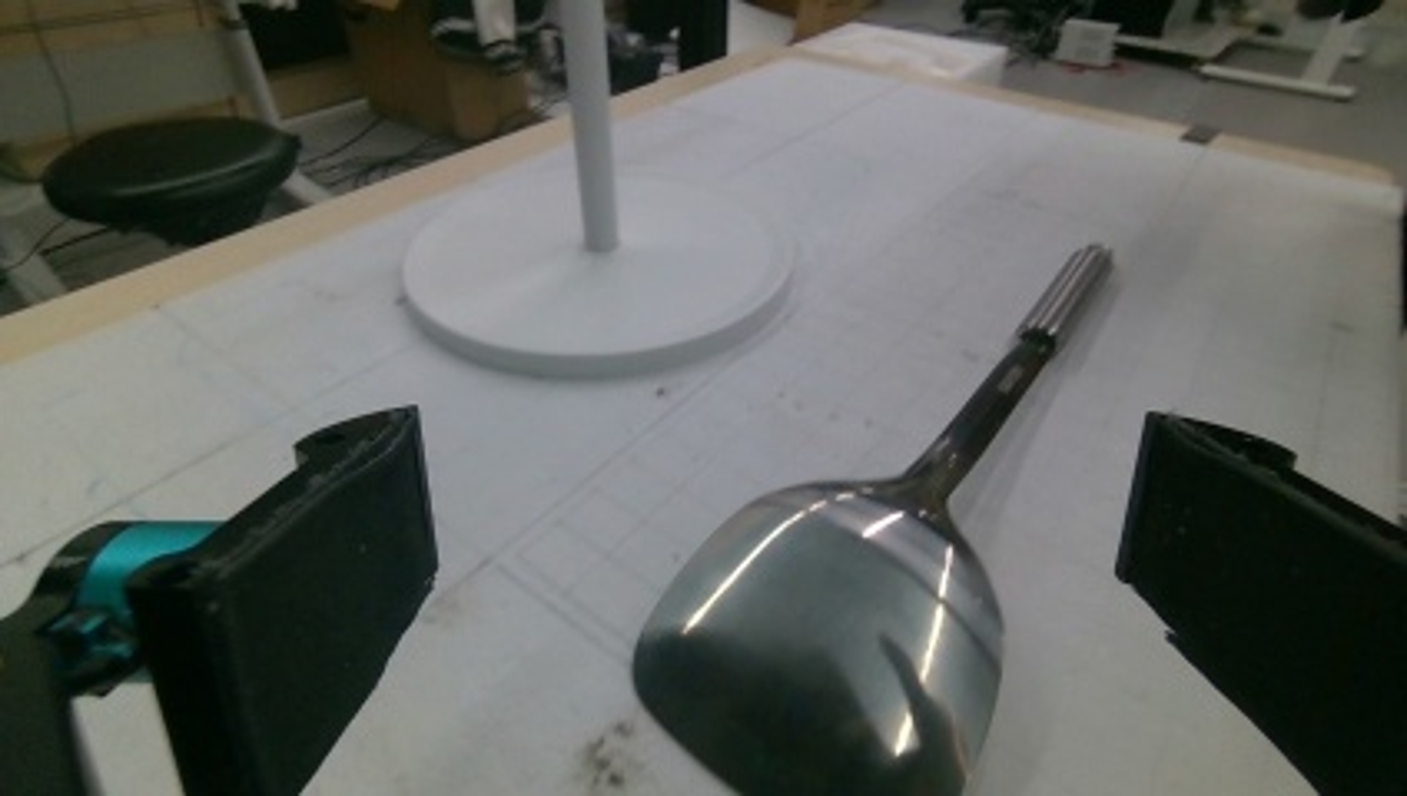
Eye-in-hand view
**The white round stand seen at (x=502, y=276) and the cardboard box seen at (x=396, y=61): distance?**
Approximately 218.8 cm

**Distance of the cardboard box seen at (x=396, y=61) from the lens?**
Approximately 215.5 cm

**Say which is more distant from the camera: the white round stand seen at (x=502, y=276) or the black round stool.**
The black round stool

